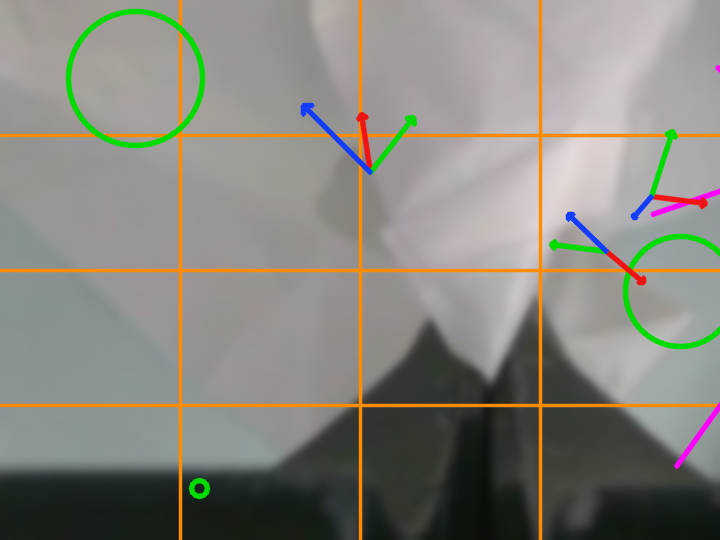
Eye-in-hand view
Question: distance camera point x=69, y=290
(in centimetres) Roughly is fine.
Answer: 42

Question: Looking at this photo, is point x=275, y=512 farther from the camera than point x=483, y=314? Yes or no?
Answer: No.

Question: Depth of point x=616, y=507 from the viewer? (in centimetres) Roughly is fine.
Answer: 4

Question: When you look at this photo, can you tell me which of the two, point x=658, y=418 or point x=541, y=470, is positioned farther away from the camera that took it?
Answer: point x=658, y=418

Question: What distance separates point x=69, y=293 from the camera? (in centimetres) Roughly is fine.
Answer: 42

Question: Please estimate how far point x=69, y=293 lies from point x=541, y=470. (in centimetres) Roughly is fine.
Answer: 36

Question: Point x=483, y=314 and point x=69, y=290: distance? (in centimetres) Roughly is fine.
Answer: 33

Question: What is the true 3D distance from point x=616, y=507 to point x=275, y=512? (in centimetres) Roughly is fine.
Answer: 1

